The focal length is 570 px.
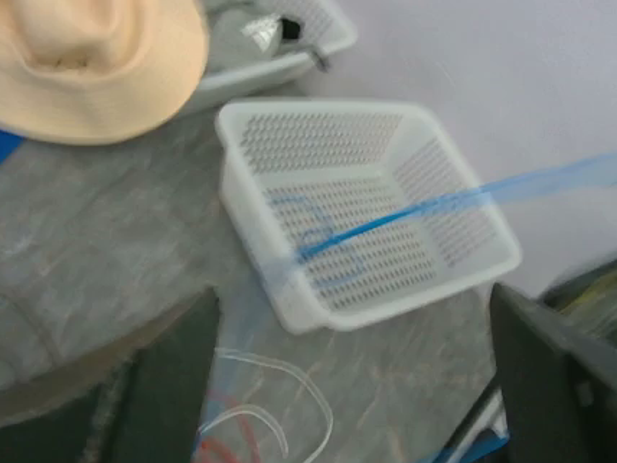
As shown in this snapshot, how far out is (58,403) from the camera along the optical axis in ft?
0.258

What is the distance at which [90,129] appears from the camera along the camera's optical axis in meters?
0.562

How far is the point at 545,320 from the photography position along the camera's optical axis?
11.1 centimetres

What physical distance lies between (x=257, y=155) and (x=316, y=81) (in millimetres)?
276

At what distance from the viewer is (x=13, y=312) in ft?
1.567

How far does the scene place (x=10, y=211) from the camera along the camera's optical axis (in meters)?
0.525

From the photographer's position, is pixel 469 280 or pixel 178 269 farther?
pixel 469 280

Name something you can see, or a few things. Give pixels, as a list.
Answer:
- blue strand (381, 221)

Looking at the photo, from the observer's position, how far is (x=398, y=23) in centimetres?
76.9

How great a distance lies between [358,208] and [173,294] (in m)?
0.288

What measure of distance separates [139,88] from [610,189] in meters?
0.548

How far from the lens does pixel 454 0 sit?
0.707m

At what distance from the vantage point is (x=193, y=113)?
703 millimetres

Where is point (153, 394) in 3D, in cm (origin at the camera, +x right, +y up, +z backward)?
(-2.8, -2.9, -10.4)

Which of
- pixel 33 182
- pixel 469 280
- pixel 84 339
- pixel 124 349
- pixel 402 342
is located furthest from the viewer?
pixel 402 342

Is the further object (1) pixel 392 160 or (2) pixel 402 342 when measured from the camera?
(1) pixel 392 160

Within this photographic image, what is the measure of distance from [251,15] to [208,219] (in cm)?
26.5

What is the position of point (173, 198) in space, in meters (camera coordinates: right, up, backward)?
(-0.143, 0.036, -0.618)
